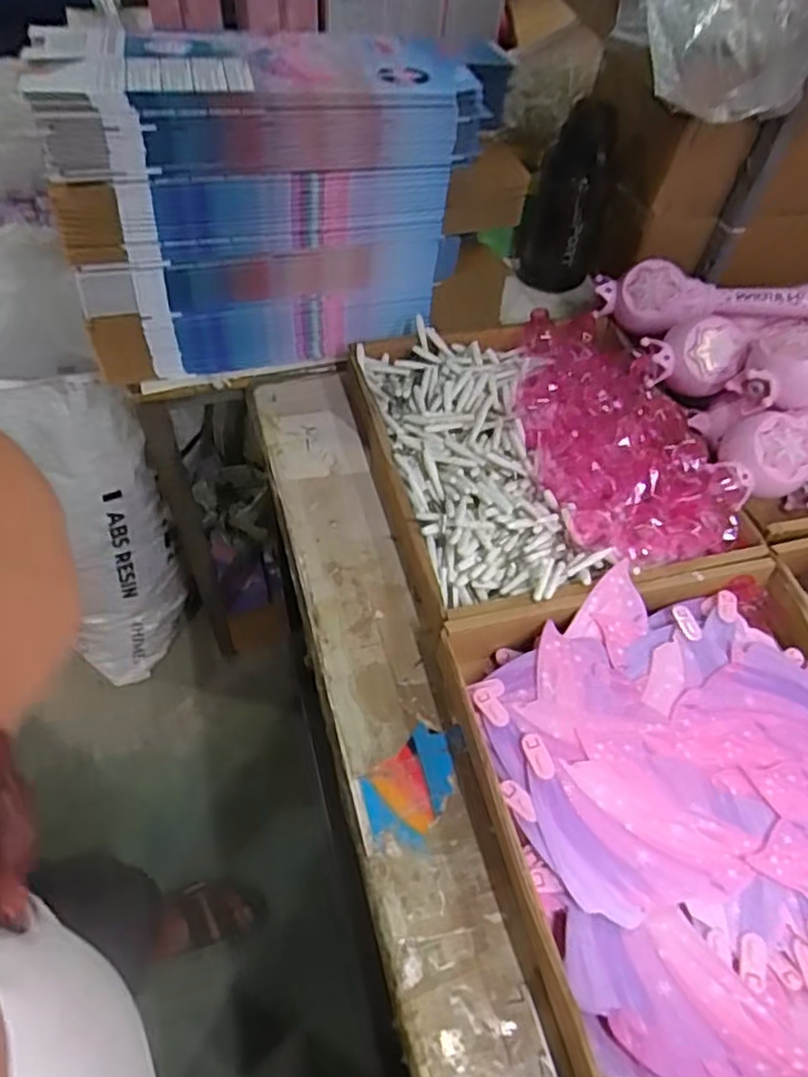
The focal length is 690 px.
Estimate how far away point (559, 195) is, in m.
0.87
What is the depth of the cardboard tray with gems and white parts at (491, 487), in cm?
73.7
